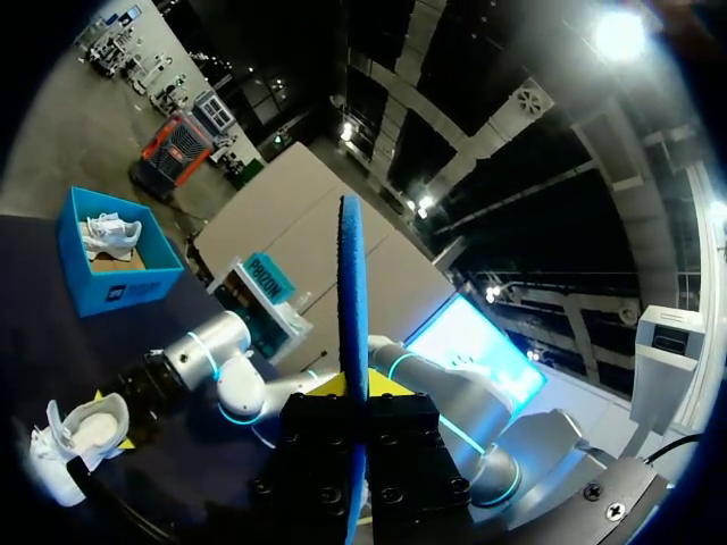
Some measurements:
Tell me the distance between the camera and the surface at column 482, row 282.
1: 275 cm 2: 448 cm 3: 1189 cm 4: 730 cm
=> 4: 730 cm
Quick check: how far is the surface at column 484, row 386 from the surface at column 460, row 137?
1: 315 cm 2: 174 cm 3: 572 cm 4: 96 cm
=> 3: 572 cm
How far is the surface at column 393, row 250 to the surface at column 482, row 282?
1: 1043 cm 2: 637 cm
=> 2: 637 cm
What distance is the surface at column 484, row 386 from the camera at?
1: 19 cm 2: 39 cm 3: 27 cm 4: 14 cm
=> 3: 27 cm
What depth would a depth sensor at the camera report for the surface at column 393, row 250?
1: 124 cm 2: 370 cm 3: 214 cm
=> 3: 214 cm
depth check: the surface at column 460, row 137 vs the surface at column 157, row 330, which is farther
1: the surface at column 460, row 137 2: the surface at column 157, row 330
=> 1: the surface at column 460, row 137
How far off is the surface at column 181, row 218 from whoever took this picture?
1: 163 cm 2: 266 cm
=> 2: 266 cm
